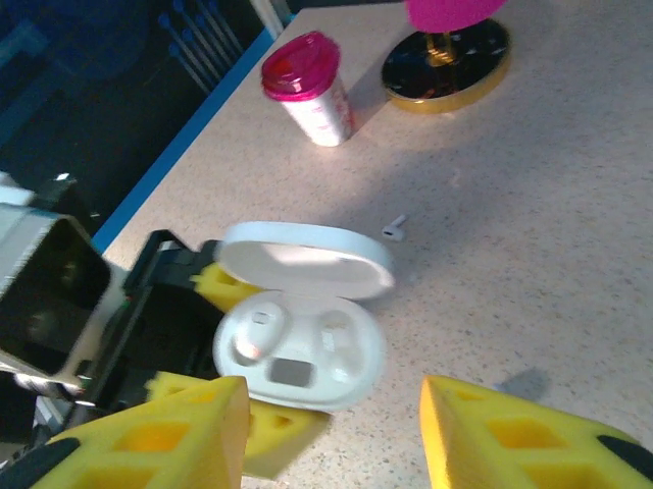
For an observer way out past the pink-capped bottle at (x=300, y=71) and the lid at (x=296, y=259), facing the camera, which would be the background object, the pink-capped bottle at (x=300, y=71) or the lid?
The lid.
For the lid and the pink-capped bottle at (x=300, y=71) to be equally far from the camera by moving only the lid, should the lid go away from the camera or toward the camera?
Away from the camera.
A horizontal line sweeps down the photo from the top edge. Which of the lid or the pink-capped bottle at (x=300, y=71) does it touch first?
The pink-capped bottle.
